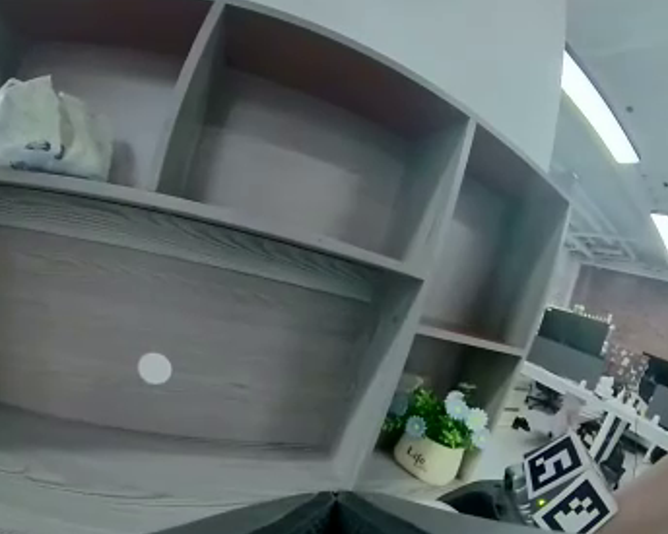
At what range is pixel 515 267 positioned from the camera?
1.687 feet

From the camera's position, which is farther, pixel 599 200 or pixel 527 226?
pixel 599 200

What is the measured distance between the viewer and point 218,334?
40.2 cm

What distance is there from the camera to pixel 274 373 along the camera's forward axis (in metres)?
0.434

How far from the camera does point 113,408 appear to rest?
350 millimetres

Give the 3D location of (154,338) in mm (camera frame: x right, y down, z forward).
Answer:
(-257, 92, 371)

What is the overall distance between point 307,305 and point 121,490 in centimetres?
36.2

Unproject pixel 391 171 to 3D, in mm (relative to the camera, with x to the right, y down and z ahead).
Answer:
(89, -152, 464)

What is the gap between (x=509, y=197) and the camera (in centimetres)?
52.6

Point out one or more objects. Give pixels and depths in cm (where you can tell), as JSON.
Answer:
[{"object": "white bag", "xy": [41, 129]}, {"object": "flower pot", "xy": [434, 437], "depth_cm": 43.5}]

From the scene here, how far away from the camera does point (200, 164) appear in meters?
0.379

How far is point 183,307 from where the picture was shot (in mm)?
384

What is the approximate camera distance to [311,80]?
0.376m

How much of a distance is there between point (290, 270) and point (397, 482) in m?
0.402

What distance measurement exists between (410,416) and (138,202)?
0.498 metres

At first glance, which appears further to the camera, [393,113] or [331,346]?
[331,346]

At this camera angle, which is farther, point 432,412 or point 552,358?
point 552,358

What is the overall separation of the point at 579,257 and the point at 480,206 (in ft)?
18.238
